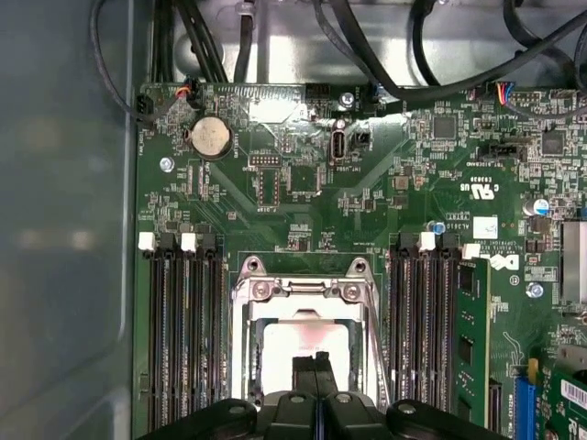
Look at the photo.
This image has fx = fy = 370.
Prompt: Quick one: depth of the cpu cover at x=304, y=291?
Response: Approximately 18.5 centimetres.

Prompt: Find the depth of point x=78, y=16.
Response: Approximately 14.3 centimetres.

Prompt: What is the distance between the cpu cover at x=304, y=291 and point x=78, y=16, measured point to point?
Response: Approximately 15.4 centimetres.

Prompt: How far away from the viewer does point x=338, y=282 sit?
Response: Approximately 18.6 centimetres.

